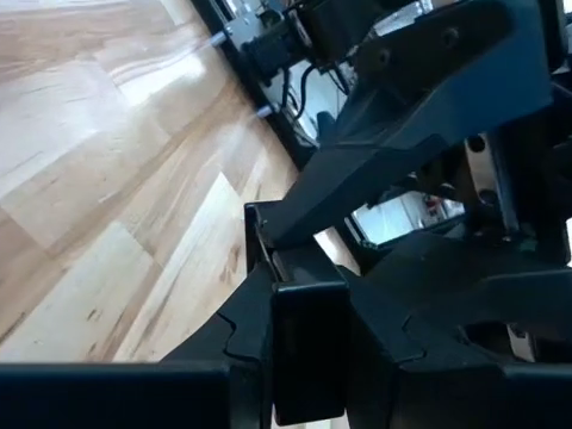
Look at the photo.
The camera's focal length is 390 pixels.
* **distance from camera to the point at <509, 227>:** 132 mm
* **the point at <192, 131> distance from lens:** 344 mm
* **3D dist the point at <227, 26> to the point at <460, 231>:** 433 mm
